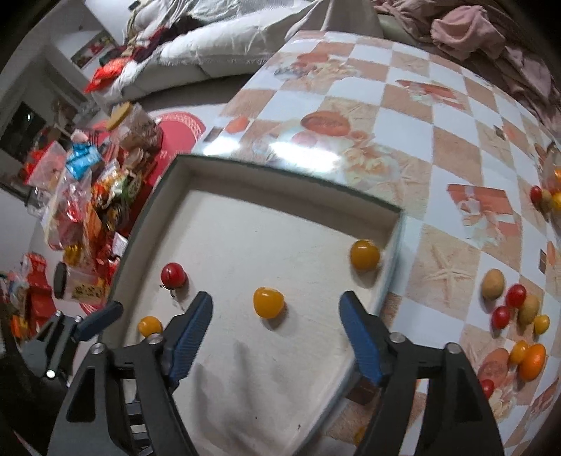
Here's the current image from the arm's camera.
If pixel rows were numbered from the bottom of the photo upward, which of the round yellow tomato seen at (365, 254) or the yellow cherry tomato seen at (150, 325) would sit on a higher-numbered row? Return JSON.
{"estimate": "the round yellow tomato"}

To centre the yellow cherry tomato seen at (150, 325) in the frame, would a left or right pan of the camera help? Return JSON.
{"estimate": "left"}

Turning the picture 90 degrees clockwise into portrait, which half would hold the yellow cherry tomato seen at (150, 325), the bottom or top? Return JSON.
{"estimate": "top"}

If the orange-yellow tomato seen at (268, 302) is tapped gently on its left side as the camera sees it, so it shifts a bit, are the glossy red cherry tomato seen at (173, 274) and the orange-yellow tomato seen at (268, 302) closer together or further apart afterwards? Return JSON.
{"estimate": "further apart"}

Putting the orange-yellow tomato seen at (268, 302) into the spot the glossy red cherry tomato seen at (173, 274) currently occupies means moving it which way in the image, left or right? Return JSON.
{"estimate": "left"}

